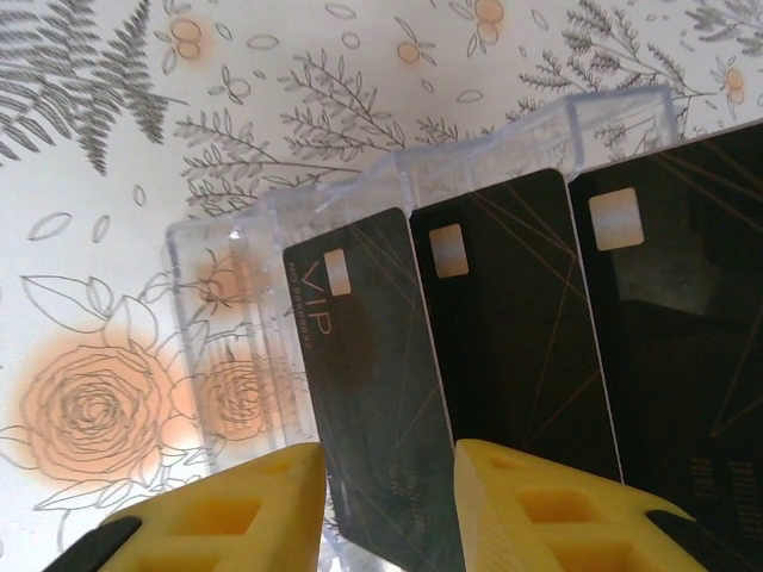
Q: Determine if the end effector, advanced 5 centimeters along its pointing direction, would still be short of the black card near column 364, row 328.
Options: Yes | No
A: No
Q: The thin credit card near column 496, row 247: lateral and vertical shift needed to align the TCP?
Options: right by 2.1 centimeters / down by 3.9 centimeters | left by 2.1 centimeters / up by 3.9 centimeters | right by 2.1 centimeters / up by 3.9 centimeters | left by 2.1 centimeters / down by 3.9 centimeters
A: right by 2.1 centimeters / up by 3.9 centimeters
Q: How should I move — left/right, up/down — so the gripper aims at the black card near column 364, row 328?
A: left by 0.6 centimeters / up by 1.6 centimeters
